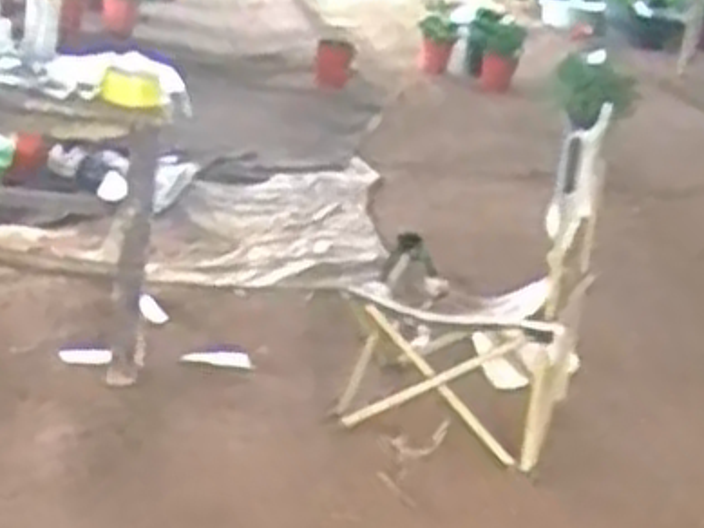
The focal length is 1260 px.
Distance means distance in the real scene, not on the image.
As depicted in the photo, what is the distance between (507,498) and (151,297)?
0.75 meters

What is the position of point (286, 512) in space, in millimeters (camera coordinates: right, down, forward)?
(-85, 326, 1648)

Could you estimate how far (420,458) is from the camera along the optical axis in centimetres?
178.7

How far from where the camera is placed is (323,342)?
2.05 m

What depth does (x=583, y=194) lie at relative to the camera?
1.80 metres

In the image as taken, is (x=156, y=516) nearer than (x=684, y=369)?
Yes

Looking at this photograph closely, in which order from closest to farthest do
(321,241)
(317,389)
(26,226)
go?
(317,389)
(26,226)
(321,241)

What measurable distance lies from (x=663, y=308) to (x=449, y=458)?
93.7 cm

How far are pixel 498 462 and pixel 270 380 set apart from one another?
404 mm

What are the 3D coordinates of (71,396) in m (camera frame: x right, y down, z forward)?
(-0.410, 0.194, 1.821)

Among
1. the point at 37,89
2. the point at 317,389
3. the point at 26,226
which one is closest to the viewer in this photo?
the point at 37,89

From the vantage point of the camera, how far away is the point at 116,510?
5.085ft

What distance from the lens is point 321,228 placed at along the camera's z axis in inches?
106.13

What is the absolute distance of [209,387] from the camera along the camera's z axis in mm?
1949

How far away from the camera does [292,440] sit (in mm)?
1816

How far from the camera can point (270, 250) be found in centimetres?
251.4

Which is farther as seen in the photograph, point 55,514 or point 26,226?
point 26,226

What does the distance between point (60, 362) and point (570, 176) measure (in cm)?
80.5

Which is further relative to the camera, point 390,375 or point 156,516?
point 390,375

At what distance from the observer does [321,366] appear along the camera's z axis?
1.98 meters

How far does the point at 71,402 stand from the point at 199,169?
122.8 cm

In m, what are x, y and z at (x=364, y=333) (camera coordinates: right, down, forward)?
(0.019, 0.107, 1.935)

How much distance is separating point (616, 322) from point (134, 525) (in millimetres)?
1232
